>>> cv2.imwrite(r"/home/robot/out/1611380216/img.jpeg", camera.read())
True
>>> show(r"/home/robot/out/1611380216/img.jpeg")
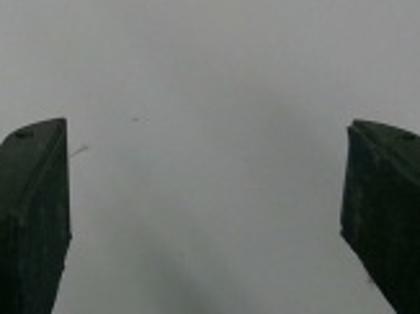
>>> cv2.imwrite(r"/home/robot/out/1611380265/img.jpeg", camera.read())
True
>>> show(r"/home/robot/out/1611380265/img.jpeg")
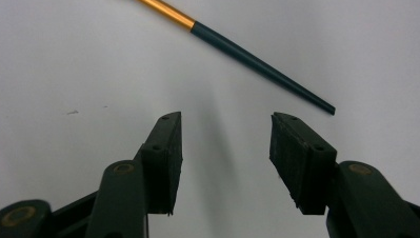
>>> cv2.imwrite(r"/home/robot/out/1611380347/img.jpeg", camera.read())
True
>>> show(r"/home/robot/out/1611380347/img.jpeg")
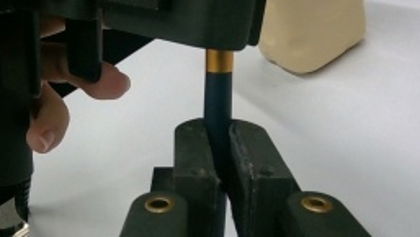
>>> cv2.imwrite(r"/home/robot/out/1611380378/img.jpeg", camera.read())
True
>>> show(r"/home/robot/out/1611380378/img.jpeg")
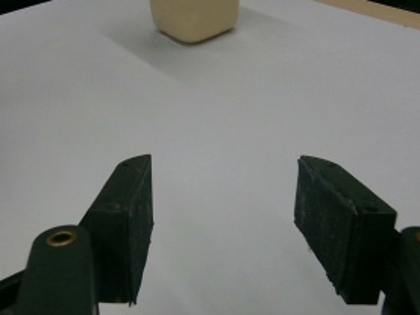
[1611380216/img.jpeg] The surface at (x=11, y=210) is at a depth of 7.0 centimeters.
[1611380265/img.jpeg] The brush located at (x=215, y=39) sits 12.8 centimeters from the camera.
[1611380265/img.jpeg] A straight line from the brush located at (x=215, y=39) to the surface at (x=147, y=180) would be 8.9 centimeters long.
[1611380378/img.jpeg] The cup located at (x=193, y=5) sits 32.7 centimeters from the camera.
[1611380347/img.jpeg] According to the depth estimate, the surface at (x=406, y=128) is 24.9 centimeters from the camera.
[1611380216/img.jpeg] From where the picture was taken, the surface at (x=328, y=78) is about 17.9 centimeters away.
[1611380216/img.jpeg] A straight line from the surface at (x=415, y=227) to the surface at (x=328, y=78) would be 10.3 centimeters long.
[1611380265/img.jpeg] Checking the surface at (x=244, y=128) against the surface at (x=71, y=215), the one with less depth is the surface at (x=71, y=215).
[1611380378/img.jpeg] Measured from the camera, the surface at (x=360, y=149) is 23.3 centimeters away.
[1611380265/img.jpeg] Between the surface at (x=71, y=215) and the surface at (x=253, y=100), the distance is 11.0 centimeters.
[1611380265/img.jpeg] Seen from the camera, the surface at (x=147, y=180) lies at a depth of 7.0 centimeters.
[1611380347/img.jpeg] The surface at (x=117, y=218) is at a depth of 28.9 centimeters.
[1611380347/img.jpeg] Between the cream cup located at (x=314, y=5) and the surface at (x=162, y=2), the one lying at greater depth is the cream cup located at (x=314, y=5).
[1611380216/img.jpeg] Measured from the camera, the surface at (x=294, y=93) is 17.6 centimeters away.
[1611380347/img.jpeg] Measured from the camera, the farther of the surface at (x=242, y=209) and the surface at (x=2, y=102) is the surface at (x=2, y=102).
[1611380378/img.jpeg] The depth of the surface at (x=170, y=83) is 30.6 centimeters.
